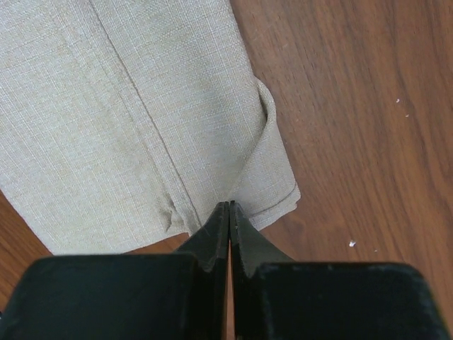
The cloth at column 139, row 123 lies roughly 0.068 metres from the fingertips.
